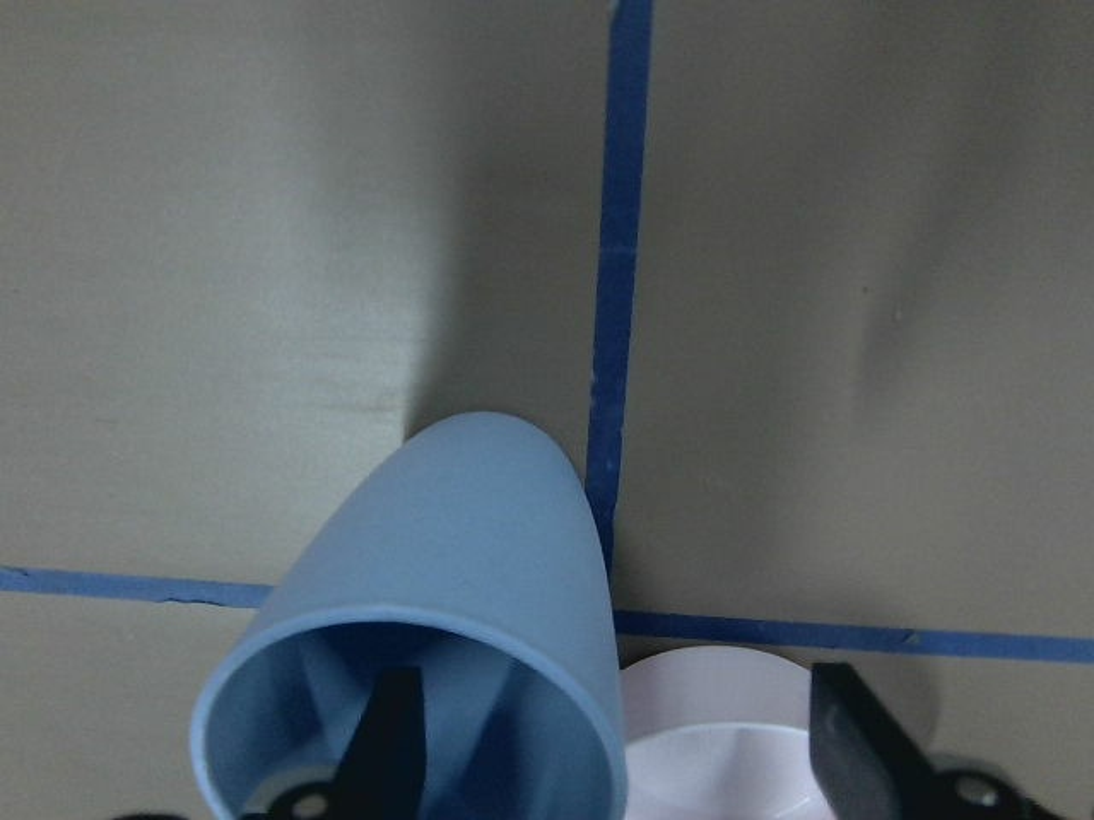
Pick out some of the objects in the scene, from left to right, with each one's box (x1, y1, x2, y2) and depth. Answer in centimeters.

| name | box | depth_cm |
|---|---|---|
| blue plastic cup | [191, 413, 627, 820] | 14.7 |
| white cup | [622, 646, 834, 820] | 28.4 |

